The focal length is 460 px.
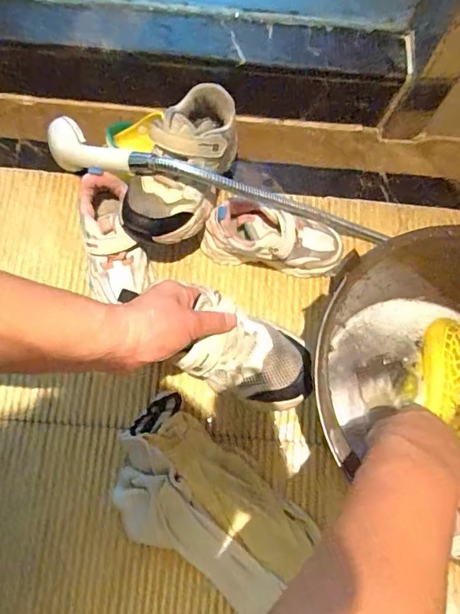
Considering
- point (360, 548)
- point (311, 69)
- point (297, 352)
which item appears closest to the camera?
point (360, 548)

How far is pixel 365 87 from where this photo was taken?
583 mm

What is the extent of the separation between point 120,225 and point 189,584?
15.34 inches

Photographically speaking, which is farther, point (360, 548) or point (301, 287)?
point (301, 287)

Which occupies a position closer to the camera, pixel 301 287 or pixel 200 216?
pixel 200 216

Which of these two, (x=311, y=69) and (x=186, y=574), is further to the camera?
(x=311, y=69)

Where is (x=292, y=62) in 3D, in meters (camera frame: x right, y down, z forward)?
(0.074, -0.290, 0.548)

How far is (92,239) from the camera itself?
509 mm

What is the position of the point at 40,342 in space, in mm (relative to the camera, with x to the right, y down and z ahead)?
(-128, 24, 311)

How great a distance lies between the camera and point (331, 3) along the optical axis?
1.808 ft

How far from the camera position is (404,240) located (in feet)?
1.337

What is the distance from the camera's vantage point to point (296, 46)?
0.554 m

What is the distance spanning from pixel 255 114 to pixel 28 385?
1.512ft

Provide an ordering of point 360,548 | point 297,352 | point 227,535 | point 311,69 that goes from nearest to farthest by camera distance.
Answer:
point 360,548 < point 297,352 < point 227,535 < point 311,69

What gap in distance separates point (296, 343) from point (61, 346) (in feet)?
0.748

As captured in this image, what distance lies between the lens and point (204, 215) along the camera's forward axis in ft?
1.760

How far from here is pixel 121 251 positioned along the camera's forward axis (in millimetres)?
521

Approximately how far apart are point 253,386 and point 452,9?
485 millimetres

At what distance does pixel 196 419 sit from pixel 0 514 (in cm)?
23.8

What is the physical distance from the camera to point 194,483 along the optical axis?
49.7 centimetres

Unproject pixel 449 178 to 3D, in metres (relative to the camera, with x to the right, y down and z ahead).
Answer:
(0.307, -0.181, 0.647)

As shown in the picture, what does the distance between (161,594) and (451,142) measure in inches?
26.55

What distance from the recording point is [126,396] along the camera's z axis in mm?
545
